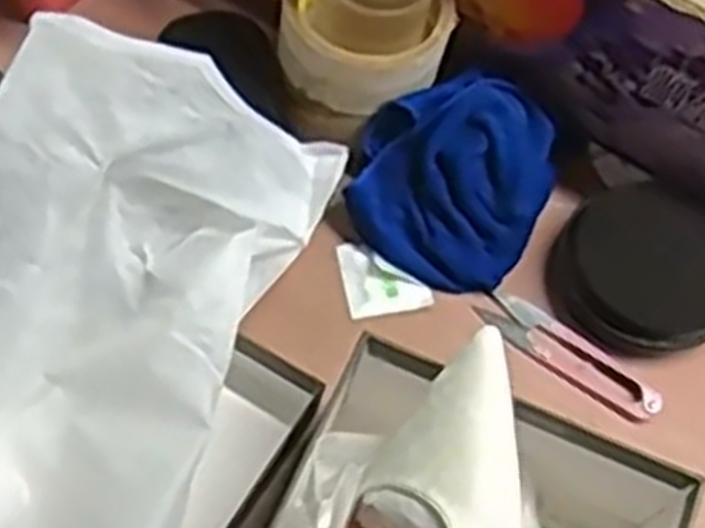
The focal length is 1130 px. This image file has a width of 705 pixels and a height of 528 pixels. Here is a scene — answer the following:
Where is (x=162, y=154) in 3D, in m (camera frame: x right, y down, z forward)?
(-0.089, -0.051, 0.527)

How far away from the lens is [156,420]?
1.686ft

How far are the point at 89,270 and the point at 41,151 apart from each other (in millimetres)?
72

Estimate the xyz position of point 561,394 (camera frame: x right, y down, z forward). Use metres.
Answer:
(0.106, 0.068, 0.600)

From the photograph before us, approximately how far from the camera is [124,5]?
70.2 cm

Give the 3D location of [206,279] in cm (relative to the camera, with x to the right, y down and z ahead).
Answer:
(-6.8, 0.7, 52.3)

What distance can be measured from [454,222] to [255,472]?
0.179 m

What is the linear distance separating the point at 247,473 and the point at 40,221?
150 mm

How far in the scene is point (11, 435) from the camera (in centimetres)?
53.2

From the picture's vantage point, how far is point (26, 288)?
50.2cm

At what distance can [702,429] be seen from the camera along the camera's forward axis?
59.9 cm

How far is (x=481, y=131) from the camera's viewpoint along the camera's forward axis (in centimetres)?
60.6

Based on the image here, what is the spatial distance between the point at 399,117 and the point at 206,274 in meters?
0.154

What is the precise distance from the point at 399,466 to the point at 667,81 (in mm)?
259

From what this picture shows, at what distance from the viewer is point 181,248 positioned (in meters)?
0.546

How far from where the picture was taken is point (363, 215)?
61.3cm

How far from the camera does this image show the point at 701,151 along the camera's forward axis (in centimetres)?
63.0

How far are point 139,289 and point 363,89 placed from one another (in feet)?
0.525
